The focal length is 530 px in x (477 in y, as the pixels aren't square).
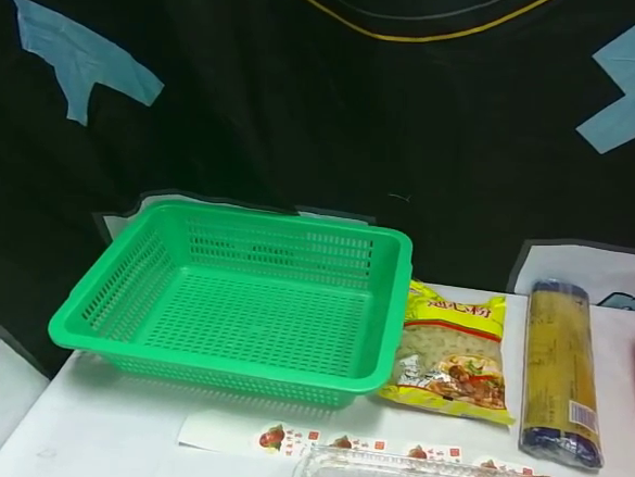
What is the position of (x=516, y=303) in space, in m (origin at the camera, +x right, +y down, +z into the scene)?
(0.274, 0.100, 0.707)

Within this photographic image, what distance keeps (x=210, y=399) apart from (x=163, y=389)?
5.6cm

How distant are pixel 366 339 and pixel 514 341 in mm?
189

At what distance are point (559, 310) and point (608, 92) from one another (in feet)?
0.980

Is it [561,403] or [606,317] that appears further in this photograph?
[606,317]

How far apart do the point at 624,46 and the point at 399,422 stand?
45.8cm

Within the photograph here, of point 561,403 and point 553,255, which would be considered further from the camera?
point 553,255

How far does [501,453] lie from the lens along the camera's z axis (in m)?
0.521

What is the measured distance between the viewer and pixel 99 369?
0.614m

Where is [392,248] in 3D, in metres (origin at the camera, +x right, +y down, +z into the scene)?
(0.093, 0.013, 0.647)

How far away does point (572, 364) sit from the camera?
57.6cm

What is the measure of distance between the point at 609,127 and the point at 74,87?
1.736 feet

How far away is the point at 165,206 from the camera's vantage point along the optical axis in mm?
691

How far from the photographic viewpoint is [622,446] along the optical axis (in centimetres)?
52.6

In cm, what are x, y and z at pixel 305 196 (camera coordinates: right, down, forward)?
(-1.5, -5.8, 67.2)

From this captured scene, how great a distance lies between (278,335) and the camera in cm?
64.4

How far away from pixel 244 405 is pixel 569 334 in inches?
15.60

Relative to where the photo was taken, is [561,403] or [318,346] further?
[318,346]

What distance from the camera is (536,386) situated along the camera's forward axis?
0.561 metres

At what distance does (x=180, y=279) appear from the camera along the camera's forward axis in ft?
2.382

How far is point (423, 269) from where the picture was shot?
2.365 ft
